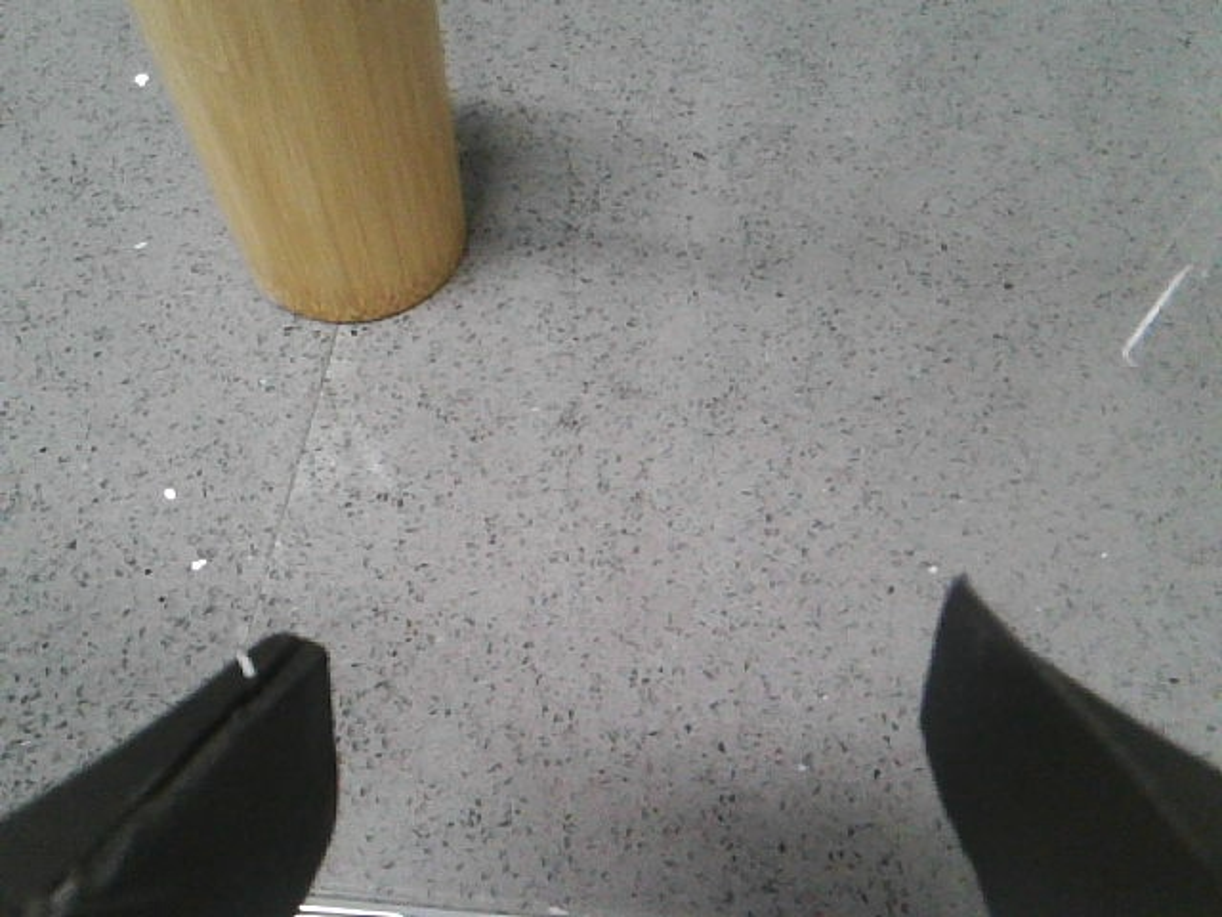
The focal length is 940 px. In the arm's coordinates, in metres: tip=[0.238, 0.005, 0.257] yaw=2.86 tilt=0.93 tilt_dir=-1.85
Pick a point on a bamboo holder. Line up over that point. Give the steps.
Bamboo holder: pixel (312, 104)
Where the gripper would land: (631, 874)
Error right in the picture ≈ -0.079 m
Error up in the picture ≈ 0.174 m
Picture right, in the arm's axes = (cos(yaw), sin(yaw)) = (cos(2.86), sin(2.86)) = (-0.961, 0.278)
Picture up, in the arm's axes = (-sin(yaw), cos(yaw)) = (-0.278, -0.961)
Move = error right × picture right + error up × picture up = -0.079 × (-0.961, 0.278) + 0.174 × (-0.278, -0.961) = (0.028, -0.189) m
Goal = tip + move = (0.238, 0.005) + (0.028, -0.189) = (0.266, -0.184) m
Distance to move = √(0.028² + (-0.189)²) = 0.191 m
Lined up before the move (within 0.02 m)? 0.191 ≥ 0.02, so no
